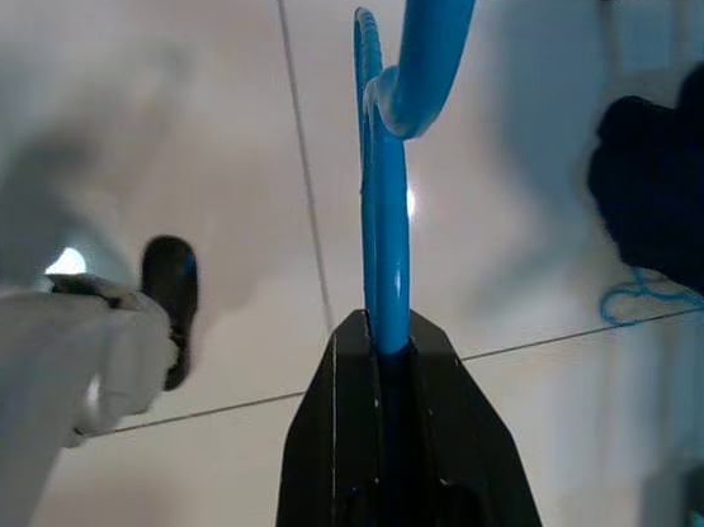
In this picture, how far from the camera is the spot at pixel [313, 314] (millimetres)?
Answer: 676mm.
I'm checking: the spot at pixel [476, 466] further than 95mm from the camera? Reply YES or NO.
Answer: NO.
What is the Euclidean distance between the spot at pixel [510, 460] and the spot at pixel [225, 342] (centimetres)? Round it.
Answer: 63cm.
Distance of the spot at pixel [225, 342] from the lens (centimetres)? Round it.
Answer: 67cm.
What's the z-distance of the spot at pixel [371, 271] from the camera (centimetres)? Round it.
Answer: 8cm.
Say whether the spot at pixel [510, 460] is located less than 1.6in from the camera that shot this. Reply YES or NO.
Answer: NO.
